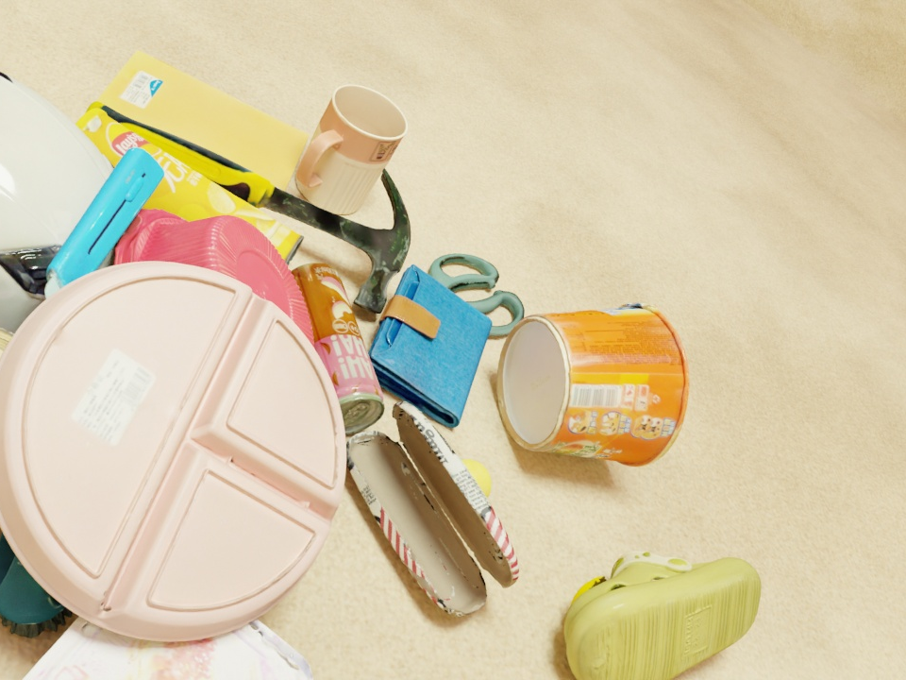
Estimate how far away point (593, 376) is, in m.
0.723
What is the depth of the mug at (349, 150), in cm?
87.6
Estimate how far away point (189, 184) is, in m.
0.722
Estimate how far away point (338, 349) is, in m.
0.704
